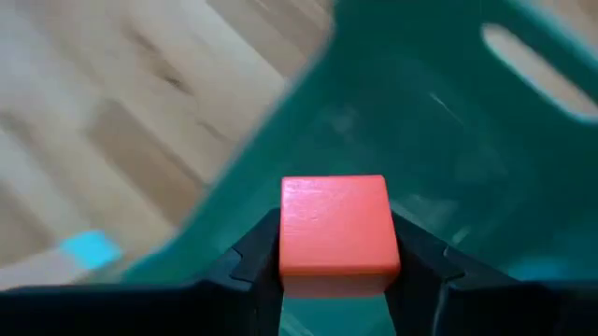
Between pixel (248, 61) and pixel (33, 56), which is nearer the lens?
Pixel (248, 61)
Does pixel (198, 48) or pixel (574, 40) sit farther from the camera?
Pixel (198, 48)
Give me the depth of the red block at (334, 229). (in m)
About 0.083 m
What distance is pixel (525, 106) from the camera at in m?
About 0.160 m
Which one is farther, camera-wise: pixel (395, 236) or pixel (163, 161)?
Pixel (163, 161)
